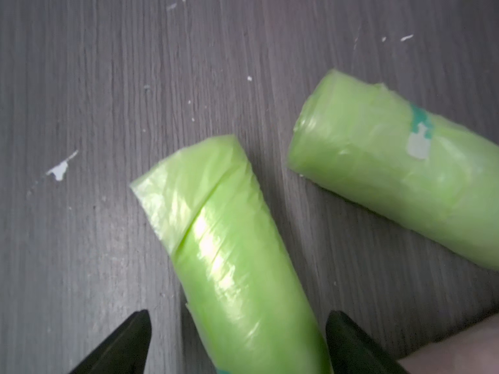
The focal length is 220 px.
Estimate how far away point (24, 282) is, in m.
0.119
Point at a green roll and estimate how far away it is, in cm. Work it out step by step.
Position in the image: (229, 244)
Endpoints: (187, 302), (288, 256)
Apparent size = sqrt((288 - 187)**2 + (302 - 256)**2) = 111 px
Physical size ~ 4.6 cm
Distance = focal length * physical size / apparent size = 220 * 4.6 / 111 = 9.1 cm
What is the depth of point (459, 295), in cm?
13.4
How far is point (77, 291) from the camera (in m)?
0.120
